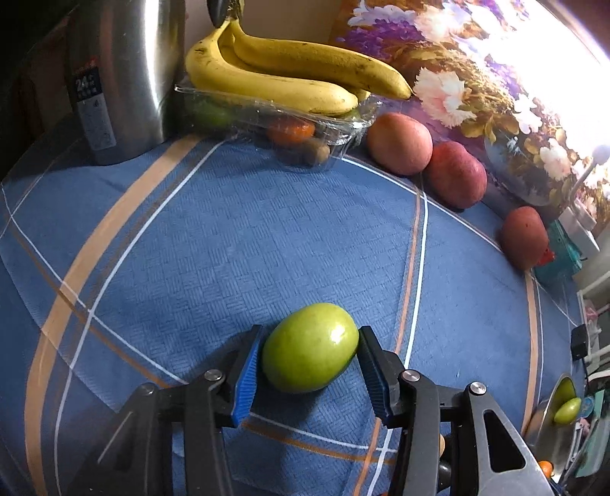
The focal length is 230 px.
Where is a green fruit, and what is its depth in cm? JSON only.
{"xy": [310, 347], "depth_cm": 9.5}
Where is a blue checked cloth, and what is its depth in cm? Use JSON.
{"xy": [229, 229], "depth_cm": 14.8}
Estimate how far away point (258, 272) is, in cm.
13.9
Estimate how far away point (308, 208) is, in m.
0.170
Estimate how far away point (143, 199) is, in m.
0.142
